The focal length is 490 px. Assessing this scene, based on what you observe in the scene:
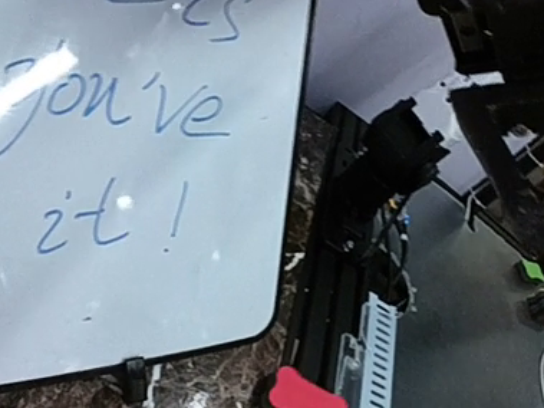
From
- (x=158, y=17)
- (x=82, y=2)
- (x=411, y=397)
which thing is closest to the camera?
(x=82, y=2)

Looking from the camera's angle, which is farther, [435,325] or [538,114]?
[435,325]

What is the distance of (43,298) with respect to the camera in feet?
0.838

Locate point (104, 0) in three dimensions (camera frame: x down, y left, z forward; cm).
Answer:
(-11.3, 9.3, 24.7)

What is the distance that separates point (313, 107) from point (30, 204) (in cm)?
55.5

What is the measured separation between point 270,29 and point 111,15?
0.113 meters

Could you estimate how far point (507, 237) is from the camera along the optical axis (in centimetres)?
85.2

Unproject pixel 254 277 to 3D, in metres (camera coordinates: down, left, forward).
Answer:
(0.053, 0.013, 0.353)

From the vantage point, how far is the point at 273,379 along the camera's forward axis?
0.379 meters

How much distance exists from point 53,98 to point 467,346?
1.784 ft

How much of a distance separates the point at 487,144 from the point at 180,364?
28.0 centimetres

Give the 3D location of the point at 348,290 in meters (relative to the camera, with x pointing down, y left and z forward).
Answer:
(0.090, -0.079, 0.504)

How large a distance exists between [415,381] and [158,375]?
282 mm

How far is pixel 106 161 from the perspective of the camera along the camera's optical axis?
0.879 feet

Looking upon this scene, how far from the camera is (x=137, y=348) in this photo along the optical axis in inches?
11.81

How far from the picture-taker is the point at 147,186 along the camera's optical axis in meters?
0.286

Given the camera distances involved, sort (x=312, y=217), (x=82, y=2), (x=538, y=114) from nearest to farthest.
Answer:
(x=538, y=114) → (x=82, y=2) → (x=312, y=217)

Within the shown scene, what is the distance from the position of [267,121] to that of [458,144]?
0.537 metres

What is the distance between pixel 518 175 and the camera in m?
0.139

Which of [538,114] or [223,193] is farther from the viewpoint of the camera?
[223,193]

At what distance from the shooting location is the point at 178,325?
1.041 feet

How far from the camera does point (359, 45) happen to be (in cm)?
69.2

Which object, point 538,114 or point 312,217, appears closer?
point 538,114
